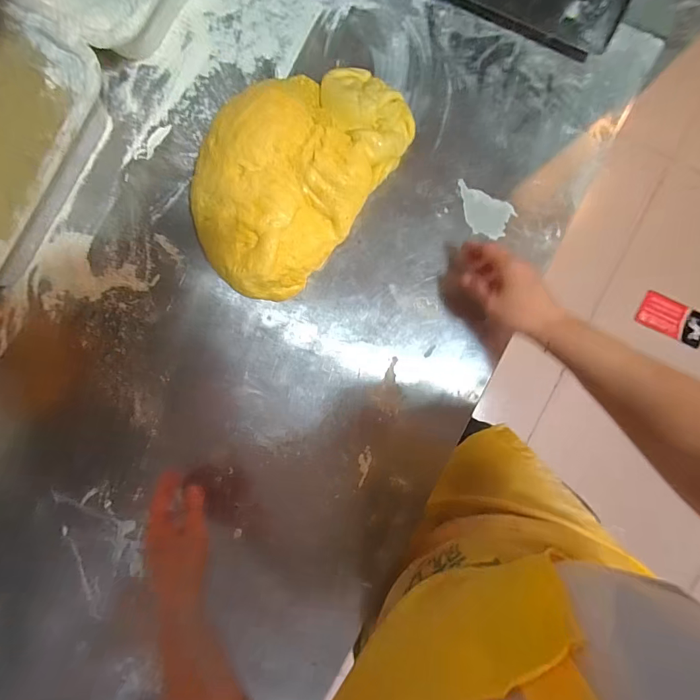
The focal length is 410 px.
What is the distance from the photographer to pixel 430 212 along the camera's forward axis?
0.519 meters

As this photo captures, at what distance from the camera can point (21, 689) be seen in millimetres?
544

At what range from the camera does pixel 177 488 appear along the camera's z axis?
464 millimetres

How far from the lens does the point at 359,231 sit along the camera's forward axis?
1.716 ft

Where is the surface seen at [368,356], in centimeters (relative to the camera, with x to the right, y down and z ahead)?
(2.4, 0.9, 51.9)

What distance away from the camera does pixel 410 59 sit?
0.523 meters

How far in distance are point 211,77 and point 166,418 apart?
0.447m

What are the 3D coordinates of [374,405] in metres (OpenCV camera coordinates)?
(0.031, 0.070, 0.517)

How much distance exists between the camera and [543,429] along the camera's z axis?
47.71 inches

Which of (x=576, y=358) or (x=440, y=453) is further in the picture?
(x=440, y=453)

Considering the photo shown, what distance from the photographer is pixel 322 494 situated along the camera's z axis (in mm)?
516

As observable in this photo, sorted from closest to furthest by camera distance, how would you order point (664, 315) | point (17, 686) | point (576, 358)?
point (576, 358) < point (17, 686) < point (664, 315)

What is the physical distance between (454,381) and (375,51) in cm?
43.6

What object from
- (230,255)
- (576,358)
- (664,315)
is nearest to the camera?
(576,358)

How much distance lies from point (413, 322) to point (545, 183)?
24.4 centimetres

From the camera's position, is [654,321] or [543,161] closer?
[543,161]

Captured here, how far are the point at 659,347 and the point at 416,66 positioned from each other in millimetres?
1961

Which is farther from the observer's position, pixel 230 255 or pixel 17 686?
pixel 17 686

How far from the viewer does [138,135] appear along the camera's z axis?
1.738 feet

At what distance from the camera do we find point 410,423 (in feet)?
1.693

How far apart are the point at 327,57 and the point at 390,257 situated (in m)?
0.274

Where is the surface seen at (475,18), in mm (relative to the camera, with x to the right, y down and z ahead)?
(160, -424, 520)

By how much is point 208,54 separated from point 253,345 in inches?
15.05
